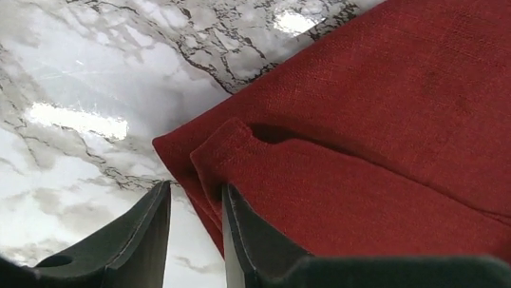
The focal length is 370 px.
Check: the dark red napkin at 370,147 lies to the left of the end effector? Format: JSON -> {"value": false}
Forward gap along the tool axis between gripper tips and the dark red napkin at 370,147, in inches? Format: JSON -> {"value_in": 1.8}
